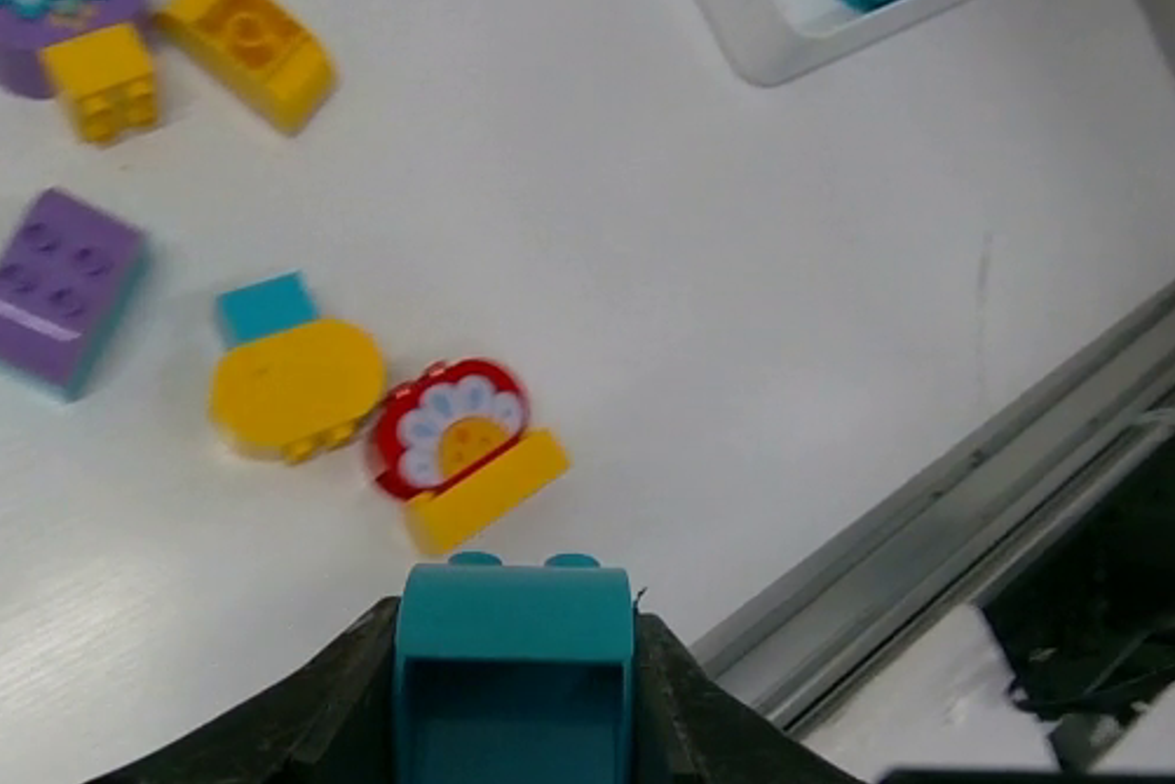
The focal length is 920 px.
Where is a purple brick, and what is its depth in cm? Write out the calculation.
Location: (52, 299)
Endpoints: (17, 368), (98, 212)
Size in the image = √((98 − 17)² + (368 − 212)²) = 176 px
True size ≈ 5.8 cm
Depth = focal length × true size / size in the image = 920 × 5.8 / 176 = 30.3 cm
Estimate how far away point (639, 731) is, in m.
0.119
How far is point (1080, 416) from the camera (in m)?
0.539
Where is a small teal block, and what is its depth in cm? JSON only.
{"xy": [512, 656], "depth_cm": 11.9}
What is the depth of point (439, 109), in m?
0.392
